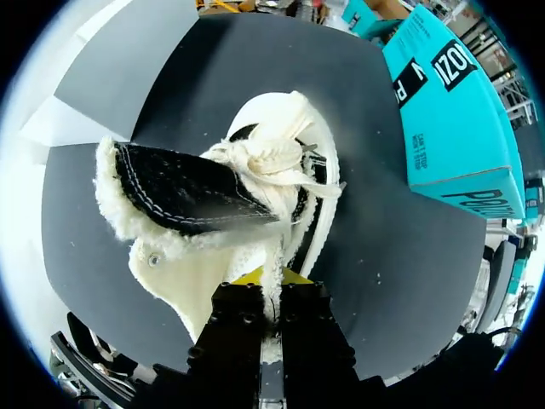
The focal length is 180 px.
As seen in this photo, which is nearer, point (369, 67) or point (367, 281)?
point (367, 281)

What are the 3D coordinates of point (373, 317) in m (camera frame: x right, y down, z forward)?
(0.135, 0.156, 0.179)

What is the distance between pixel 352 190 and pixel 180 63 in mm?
302

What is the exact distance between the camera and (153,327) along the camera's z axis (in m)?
0.161

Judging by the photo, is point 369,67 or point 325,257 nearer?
point 325,257

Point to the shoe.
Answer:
[255,161]

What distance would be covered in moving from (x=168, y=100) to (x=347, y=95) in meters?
0.238

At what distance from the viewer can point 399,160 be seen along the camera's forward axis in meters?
0.194

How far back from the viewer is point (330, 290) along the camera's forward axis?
17.9cm

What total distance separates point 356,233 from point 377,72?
0.263 metres

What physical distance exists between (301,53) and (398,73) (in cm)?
16.3

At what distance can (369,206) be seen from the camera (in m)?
0.187

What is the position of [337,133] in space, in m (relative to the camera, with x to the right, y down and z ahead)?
(0.074, -0.080, 0.190)

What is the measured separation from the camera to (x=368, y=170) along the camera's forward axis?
0.621ft

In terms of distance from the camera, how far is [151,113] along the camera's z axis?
0.585 feet

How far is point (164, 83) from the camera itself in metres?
0.182

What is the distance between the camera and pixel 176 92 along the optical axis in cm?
18.2

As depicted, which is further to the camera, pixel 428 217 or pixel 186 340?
pixel 428 217
